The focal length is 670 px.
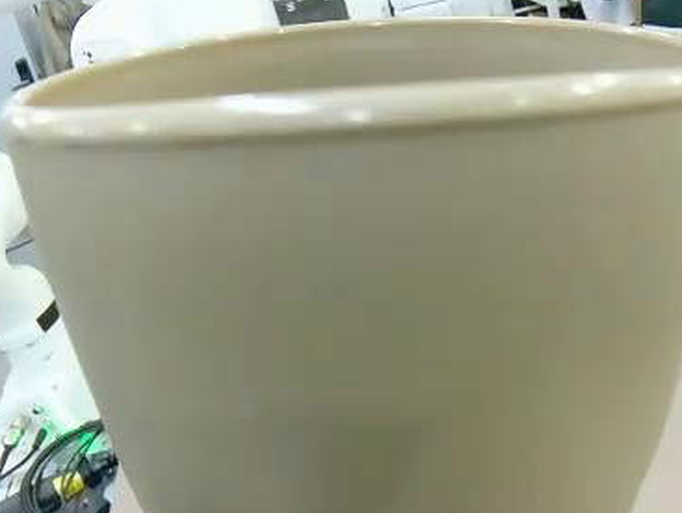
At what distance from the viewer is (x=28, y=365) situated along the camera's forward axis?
88.3 cm

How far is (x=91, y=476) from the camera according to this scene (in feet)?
2.710

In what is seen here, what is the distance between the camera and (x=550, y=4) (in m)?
2.788

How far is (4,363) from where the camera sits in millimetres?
2816

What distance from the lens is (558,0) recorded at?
272.5 cm

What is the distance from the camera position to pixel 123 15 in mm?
507

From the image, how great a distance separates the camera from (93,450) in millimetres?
867

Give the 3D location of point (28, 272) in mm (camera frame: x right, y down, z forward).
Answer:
(-430, 14, 865)

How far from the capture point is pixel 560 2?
2732 mm

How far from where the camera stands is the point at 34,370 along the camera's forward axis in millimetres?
886
